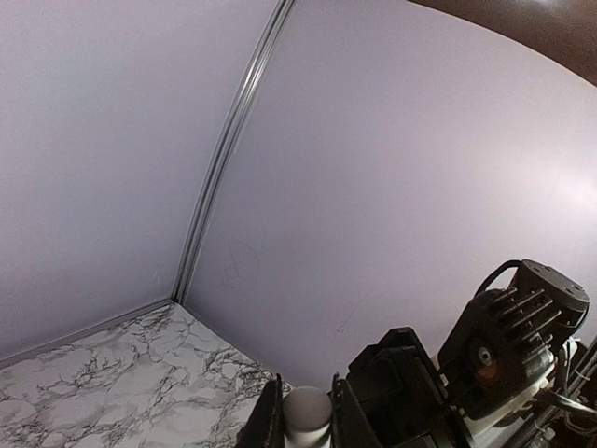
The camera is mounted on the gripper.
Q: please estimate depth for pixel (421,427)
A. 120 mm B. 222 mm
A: A
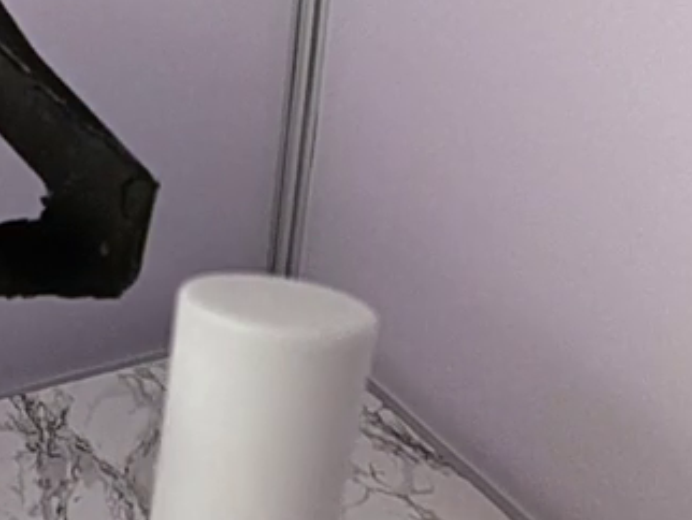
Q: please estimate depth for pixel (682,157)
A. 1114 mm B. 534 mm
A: B
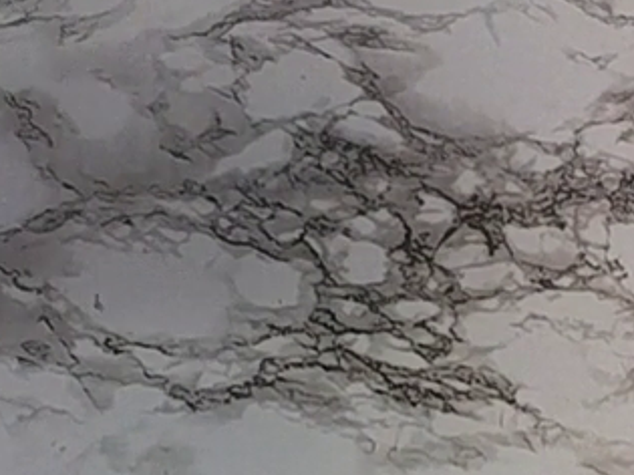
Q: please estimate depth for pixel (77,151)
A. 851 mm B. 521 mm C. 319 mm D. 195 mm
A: C
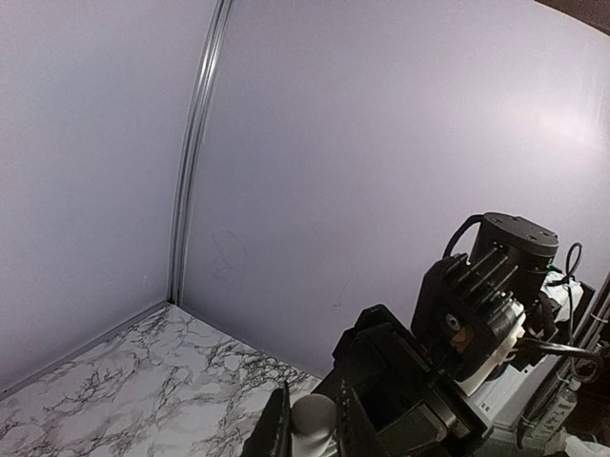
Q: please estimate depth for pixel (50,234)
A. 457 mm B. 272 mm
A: A
